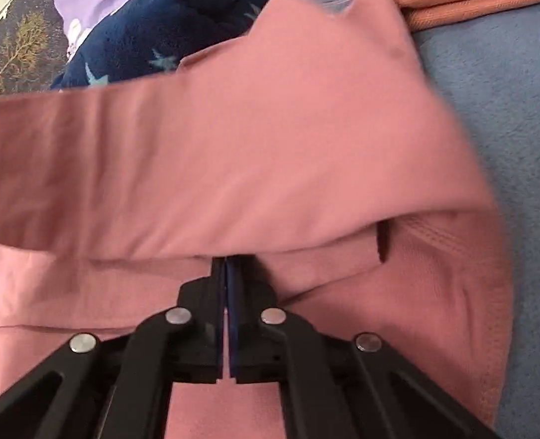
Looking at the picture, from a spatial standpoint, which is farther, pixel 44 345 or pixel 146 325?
pixel 44 345

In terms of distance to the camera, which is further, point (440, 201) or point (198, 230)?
point (198, 230)

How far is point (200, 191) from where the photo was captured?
129mm

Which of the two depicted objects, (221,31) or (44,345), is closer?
(44,345)

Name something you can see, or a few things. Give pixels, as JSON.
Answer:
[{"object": "pink shirt", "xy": [398, 310]}, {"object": "sleeve", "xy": [174, 161]}]

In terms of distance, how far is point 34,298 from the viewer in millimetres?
164

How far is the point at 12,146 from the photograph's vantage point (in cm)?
13.0

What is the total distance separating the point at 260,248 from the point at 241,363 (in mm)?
46

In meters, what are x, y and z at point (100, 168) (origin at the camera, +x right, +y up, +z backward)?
(-0.091, 0.026, -0.145)

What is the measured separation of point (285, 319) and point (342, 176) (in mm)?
50

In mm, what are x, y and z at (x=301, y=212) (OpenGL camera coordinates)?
(11, 2, -104)

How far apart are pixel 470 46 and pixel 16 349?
1.119 ft

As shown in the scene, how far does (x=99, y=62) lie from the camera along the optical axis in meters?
0.217

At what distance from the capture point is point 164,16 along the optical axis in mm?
170

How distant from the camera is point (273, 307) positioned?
91 millimetres

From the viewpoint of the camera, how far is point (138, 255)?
0.138m

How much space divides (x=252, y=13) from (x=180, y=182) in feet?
0.658

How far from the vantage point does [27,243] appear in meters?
0.139
